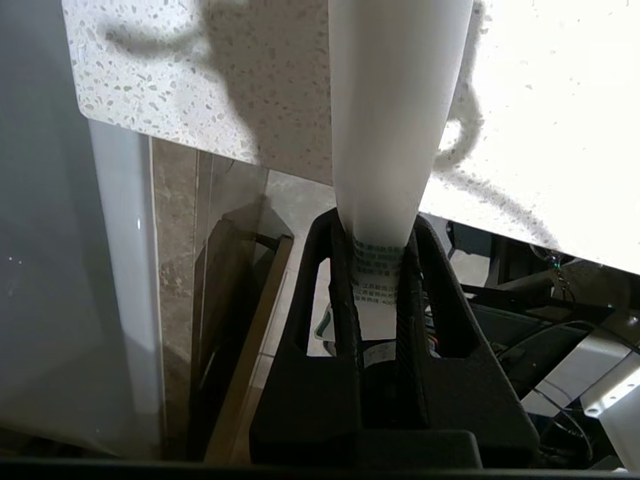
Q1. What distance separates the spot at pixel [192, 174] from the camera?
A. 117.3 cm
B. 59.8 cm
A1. B.

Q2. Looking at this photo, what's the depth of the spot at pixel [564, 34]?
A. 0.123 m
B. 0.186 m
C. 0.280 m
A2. B.

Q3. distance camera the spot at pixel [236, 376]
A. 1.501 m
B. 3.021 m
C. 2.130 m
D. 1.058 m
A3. D.

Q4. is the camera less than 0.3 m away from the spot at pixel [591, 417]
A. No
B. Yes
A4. A.

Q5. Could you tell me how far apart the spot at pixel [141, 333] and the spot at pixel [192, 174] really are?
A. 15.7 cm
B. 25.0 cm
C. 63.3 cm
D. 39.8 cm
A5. D.

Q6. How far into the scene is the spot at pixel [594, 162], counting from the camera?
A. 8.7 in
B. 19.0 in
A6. A.

